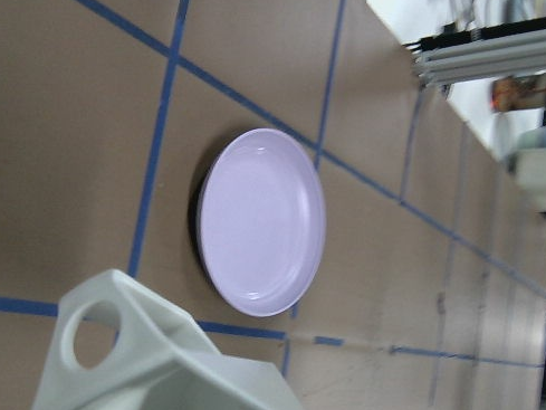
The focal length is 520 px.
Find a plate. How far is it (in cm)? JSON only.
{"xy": [261, 206], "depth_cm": 56.4}
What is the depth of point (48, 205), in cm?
38.4
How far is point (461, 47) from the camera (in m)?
0.791
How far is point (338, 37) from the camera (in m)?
0.662
